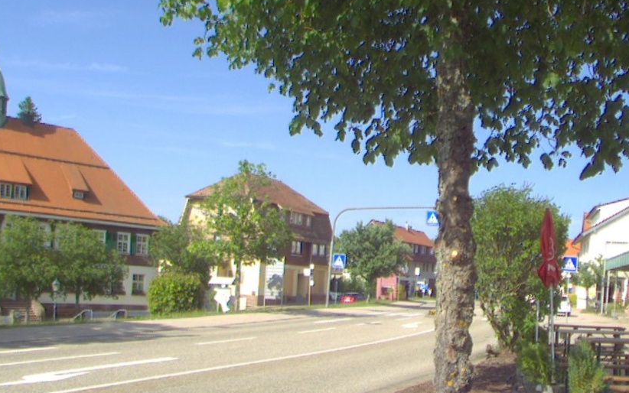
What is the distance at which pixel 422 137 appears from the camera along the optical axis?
7.64m

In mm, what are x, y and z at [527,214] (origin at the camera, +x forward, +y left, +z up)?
(15947, -4573, -372)

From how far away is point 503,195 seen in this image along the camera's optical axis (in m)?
16.4

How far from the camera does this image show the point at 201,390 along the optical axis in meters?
10.8

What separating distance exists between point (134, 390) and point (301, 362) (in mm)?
4855

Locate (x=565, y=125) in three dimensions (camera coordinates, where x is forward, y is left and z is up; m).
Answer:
(7.56, -2.52, 0.68)

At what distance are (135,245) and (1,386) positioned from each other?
60639 mm

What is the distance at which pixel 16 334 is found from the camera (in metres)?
18.8

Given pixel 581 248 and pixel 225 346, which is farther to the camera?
pixel 581 248

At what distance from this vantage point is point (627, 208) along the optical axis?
6446cm

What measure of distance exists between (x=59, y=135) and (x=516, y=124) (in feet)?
227

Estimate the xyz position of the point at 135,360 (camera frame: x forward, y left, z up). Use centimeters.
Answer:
(1422, 341, -301)

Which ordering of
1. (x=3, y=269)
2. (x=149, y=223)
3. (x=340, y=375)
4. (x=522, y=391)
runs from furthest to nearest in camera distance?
1. (x=149, y=223)
2. (x=3, y=269)
3. (x=340, y=375)
4. (x=522, y=391)

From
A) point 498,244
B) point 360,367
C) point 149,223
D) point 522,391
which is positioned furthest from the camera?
point 149,223

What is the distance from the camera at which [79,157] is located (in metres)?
71.6

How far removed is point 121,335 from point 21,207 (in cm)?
4648

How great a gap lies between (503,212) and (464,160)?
32.1 feet

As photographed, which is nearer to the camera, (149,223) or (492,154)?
(492,154)

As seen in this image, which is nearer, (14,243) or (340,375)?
(340,375)

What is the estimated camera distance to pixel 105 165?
239ft

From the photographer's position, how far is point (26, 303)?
206 feet

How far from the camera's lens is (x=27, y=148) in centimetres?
6832

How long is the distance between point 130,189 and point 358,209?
3413 centimetres
